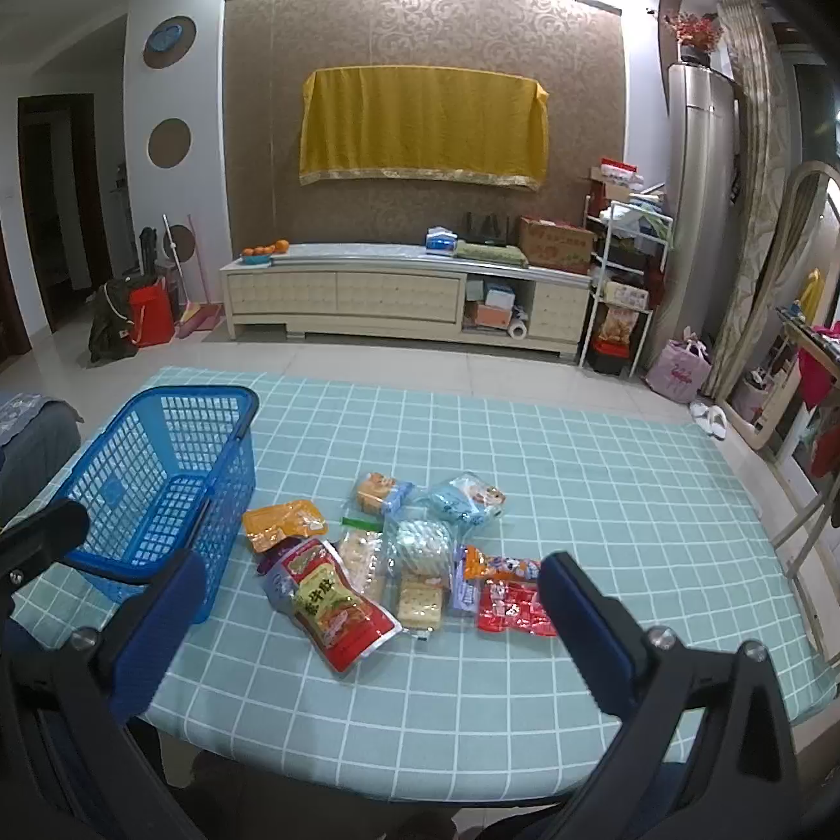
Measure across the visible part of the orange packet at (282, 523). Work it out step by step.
Actual size ~ 9.1 cm
Edges: (245, 534), (321, 513)
Size in pixels = sqrt((321 - 245)**2 + (534 - 513)**2) = 79 px
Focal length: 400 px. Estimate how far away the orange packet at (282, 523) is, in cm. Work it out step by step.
Distance from the camera = focal length * actual size / size in pixels = 400 * 9.1 / 79 = 46.1 cm
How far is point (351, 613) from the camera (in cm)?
32.6
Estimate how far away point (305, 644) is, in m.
0.329
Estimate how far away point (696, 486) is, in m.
0.477
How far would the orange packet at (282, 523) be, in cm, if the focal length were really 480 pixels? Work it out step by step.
Distance from the camera = focal length * actual size / size in pixels = 480 * 9.1 / 79 = 55.3 cm
